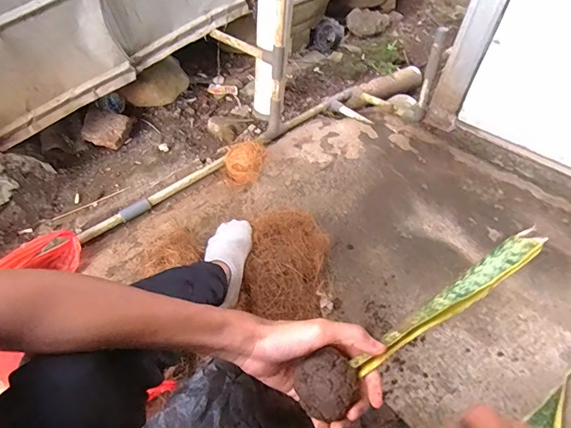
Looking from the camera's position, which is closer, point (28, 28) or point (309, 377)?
point (309, 377)

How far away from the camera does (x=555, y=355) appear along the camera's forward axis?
78.0cm

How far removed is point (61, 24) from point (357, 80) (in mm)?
974

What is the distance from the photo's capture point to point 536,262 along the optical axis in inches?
36.03

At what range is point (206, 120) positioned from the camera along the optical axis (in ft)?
3.926

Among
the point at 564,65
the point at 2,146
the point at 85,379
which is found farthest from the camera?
the point at 564,65

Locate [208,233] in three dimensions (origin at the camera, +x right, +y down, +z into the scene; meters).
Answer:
(-0.176, 0.042, 0.876)

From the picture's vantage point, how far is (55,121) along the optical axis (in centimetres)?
92.4

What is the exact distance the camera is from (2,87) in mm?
816

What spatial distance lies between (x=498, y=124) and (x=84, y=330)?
1138 millimetres

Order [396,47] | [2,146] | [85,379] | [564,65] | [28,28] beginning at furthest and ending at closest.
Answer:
1. [396,47]
2. [564,65]
3. [2,146]
4. [28,28]
5. [85,379]

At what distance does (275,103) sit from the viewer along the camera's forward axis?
1.055 meters

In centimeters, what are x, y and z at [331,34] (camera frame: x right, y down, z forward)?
(17.3, -70.6, 153.6)

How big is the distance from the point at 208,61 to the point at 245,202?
2.017 feet

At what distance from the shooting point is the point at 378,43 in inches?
64.09

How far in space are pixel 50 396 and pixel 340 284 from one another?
57.9cm

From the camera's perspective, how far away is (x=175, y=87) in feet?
3.748

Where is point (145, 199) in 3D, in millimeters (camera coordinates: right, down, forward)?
(-339, -36, 913)

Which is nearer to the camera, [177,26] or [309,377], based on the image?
[309,377]

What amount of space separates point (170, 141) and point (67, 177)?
0.300m

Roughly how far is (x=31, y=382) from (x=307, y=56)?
1.412 meters

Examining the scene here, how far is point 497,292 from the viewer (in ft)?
2.804

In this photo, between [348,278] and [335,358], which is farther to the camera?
[348,278]
